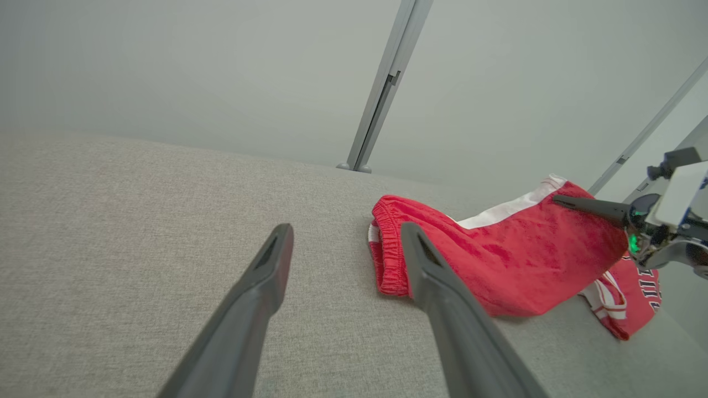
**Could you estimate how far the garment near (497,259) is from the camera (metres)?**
0.301 metres

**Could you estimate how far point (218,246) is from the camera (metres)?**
0.245 metres

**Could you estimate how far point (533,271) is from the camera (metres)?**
0.295 metres

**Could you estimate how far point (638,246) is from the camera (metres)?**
0.261 metres

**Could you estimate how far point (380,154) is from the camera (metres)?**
0.802 metres

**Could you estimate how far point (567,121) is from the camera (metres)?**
0.849 metres

